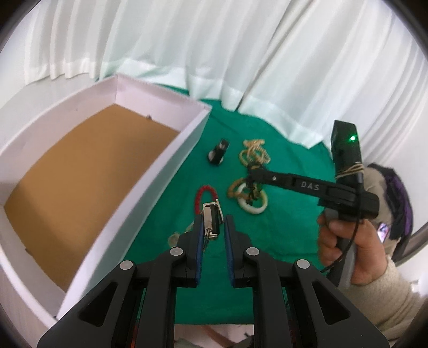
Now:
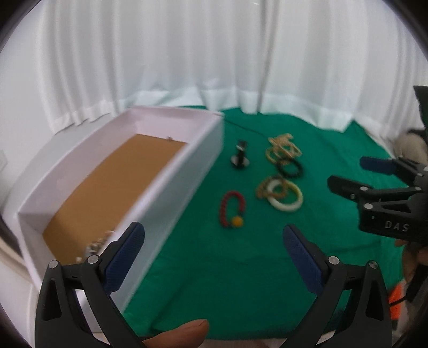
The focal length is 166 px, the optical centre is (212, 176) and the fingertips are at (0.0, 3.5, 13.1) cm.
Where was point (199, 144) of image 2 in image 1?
[187, 136]
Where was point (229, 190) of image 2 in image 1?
[204, 184]
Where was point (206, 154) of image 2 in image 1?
[188, 145]
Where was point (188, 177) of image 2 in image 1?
[172, 166]
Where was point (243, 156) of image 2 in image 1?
[222, 155]
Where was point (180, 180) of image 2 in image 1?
[166, 168]
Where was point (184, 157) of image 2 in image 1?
[175, 148]
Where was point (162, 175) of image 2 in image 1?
[154, 163]
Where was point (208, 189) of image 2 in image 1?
[184, 179]
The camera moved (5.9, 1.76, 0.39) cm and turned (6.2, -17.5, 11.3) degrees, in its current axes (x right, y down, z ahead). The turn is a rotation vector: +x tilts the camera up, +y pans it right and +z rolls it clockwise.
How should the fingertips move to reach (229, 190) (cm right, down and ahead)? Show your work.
In image 1: (204, 184)
Lens distortion: small
Corrected for the turn = (204, 184) rotated by (-6.2, 17.5, -11.3) degrees = (259, 199)
Shift in x = 259 − 229 = 30 px
Pixels from centre = 259 − 212 = 47 px
Depth = (focal length × move right − pixels from centre × move ahead) / shift = (166 × 5.9 − 47 × 0.39) / 30 = (979.4 − 18.33) / 30 = 961.07 / 30 = 32.0 cm
Right of the camera ≈ 3.4 cm
Down from the camera ≈ 2.8 cm
Offset = (right, down, depth) − fingertips = (3.4, 2.8, 32.0) − (0.0, 3.5, 13.1) = (3.4, -0.7, 18.9) cm
Between the fingers? no
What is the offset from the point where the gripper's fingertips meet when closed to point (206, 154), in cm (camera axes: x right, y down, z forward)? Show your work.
In image 1: (188, 145)
Lens distortion: small
Corrected for the turn = (188, 145) rotated by (-6.2, 17.5, -11.3) degrees = (235, 164)
Shift in x = 235 − 206 = 29 px
Pixels from centre = 235 − 212 = 23 px
Depth = (focal length × move right − pixels from centre × move ahead) / shift = (166 × 5.9 − 23 × 0.39) / 29 = (979.4 − 8.97) / 29 = 970.43 / 29 = 33.5 cm
Right of the camera = (x − centre x) × depth / focal length = (206 − 212) × 33.5 / 166 = -1.2 cm
Down from the camera = (y − centre y) × depth / focal length = (154 − 176) × 33.5 / 166 = -4.4 cm
Offset = (right, down, depth) − fingertips = (-1.2, -4.4, 33.5) − (0.0, 3.5, 13.1) = (-1.2, -7.9, 20.4) cm
Between the fingers? no
